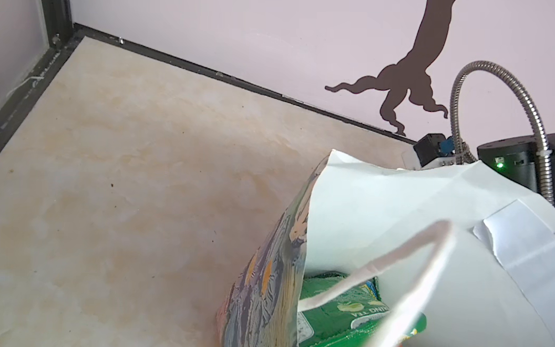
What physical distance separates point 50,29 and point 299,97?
1.404 ft

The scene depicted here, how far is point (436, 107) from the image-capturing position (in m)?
0.695

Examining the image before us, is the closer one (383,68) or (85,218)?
(85,218)

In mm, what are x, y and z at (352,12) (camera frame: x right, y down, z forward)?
(120, -239, 580)

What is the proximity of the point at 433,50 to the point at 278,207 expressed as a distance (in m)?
0.381

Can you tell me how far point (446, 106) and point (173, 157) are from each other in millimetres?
524

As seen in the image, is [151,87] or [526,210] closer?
[526,210]

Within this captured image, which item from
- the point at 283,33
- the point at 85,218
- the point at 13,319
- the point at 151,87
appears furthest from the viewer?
the point at 283,33

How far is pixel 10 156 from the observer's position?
40.5cm

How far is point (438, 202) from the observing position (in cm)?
22.6

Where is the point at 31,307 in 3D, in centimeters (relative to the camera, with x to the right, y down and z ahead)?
(-23.3, 12.0, 32.3)

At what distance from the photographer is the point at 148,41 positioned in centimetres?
61.2

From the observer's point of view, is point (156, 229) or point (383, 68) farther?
point (383, 68)

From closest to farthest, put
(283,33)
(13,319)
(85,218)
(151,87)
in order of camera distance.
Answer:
(13,319) < (85,218) < (151,87) < (283,33)

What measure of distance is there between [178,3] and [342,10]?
260 millimetres

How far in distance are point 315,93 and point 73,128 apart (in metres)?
0.409

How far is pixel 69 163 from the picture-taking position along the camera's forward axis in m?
0.426

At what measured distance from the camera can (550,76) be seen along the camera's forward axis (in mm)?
650

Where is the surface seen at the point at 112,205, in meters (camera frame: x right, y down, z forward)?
(-0.195, 0.036, 0.412)

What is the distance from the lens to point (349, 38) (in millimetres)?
608

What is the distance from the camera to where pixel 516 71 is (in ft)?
2.118

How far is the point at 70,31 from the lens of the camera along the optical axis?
1.912 ft

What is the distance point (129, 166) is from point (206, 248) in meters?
0.144
